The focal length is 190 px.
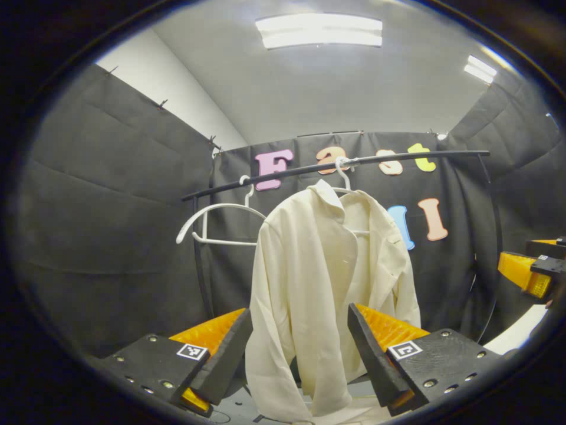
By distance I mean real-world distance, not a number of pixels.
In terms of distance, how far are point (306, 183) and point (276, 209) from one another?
898 millimetres

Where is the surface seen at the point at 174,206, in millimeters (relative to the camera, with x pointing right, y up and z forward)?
(-617, 40, 942)

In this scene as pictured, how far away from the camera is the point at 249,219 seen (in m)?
1.117

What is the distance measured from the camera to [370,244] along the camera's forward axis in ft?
1.311

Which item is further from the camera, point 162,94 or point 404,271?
point 162,94

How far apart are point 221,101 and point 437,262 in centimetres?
280.1

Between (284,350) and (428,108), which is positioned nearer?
(284,350)

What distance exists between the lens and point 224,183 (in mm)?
1282

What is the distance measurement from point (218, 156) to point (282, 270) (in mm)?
1408

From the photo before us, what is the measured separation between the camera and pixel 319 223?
0.328 metres

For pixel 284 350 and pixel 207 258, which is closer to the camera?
pixel 284 350

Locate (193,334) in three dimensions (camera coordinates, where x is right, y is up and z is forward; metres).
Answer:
(-0.061, -0.090, 0.088)

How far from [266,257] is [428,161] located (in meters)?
1.281

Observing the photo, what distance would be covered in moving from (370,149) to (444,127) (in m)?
2.028

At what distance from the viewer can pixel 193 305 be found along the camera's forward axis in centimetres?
85.0

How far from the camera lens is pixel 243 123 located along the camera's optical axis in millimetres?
2353

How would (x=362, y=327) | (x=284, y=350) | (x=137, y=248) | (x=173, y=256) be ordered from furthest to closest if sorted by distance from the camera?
1. (x=173, y=256)
2. (x=137, y=248)
3. (x=284, y=350)
4. (x=362, y=327)

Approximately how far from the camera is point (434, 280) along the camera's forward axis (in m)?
0.711

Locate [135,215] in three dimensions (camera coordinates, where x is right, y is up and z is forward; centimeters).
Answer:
(-69.1, -1.3, 68.0)

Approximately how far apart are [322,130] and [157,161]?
2252 mm

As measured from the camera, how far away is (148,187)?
2.569 feet

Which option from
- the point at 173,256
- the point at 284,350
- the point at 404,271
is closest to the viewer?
the point at 284,350

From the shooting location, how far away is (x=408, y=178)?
38.40 inches
